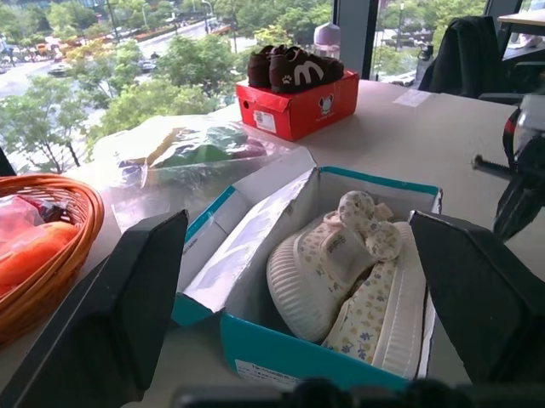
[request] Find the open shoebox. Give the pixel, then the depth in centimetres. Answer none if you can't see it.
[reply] (289, 361), 22.7 cm
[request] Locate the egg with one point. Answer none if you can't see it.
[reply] none
